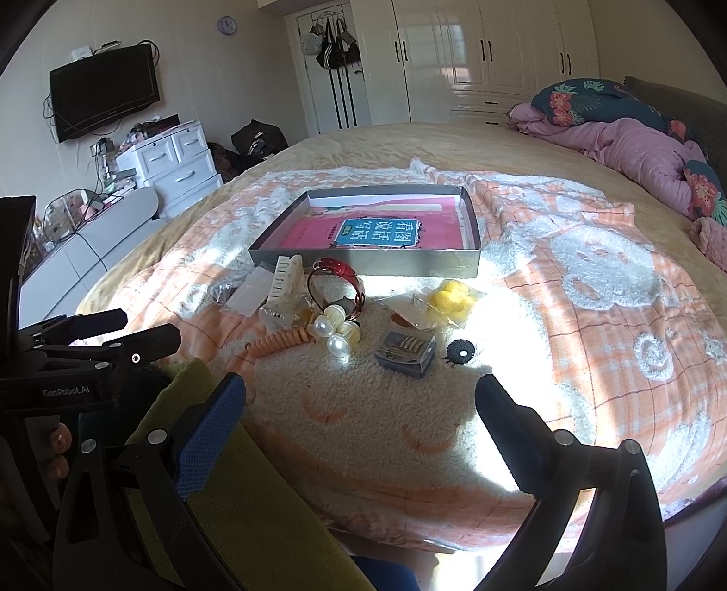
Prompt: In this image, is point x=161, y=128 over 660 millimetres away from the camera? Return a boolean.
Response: true

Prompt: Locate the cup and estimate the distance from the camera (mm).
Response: This photo doesn't show any cup.

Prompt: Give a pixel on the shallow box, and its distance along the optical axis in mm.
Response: x=363, y=265, 341 millimetres

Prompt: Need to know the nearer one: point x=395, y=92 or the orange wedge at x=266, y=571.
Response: I don't see the orange wedge anywhere in the frame.

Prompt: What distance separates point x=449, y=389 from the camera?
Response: approx. 212 millimetres

